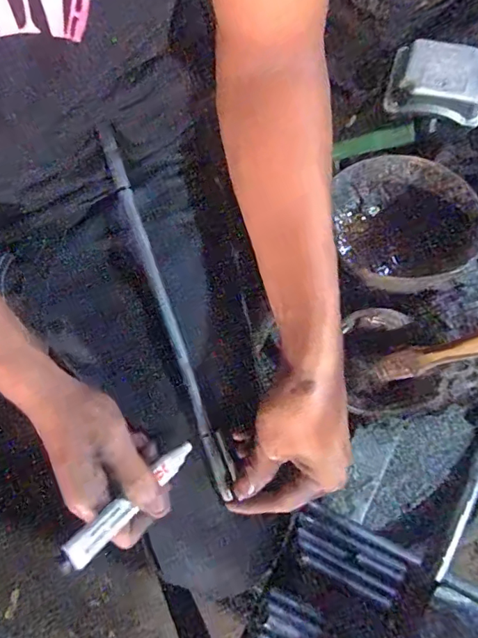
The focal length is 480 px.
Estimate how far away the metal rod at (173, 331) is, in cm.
37.6
